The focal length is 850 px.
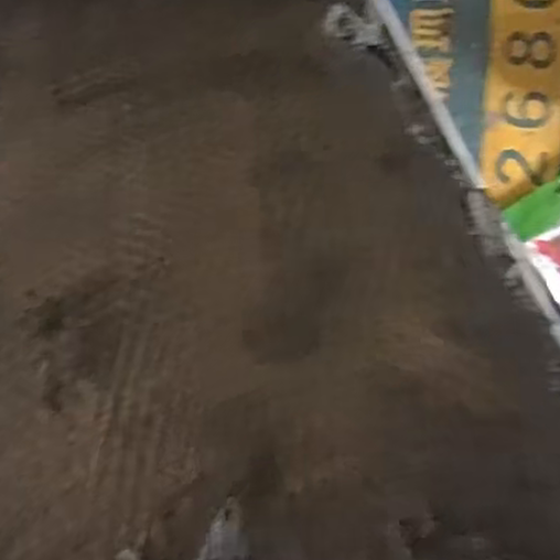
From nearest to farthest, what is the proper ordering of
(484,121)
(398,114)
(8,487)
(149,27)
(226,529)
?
1. (226,529)
2. (8,487)
3. (398,114)
4. (149,27)
5. (484,121)

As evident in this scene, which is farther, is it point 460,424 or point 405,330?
point 405,330

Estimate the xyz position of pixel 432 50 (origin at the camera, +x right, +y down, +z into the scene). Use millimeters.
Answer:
(124, -187, 680)

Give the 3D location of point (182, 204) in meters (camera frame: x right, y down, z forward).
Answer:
(-0.048, -0.037, 0.414)

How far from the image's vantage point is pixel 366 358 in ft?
1.09

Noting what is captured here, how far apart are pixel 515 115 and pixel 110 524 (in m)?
0.50

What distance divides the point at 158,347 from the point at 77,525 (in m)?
0.08

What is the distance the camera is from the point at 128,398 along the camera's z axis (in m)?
0.34

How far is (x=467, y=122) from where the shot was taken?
68.7 cm

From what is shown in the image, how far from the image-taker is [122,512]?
0.31 meters

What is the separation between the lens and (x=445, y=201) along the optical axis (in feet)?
1.20

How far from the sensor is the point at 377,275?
1.182 feet

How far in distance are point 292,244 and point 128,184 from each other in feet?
0.34

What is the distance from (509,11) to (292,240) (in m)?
0.40

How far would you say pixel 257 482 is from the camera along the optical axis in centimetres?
30.3

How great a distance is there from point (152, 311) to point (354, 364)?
94 mm

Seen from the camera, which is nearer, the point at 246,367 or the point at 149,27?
the point at 246,367

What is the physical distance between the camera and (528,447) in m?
0.29

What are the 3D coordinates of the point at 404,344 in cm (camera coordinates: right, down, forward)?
(4.8, 2.5, 33.4)

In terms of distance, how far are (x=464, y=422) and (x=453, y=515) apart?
35 mm

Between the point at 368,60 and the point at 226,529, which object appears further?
the point at 368,60

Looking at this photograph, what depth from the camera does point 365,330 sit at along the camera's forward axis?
0.34 metres

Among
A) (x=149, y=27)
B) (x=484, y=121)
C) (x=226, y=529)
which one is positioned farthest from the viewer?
(x=484, y=121)
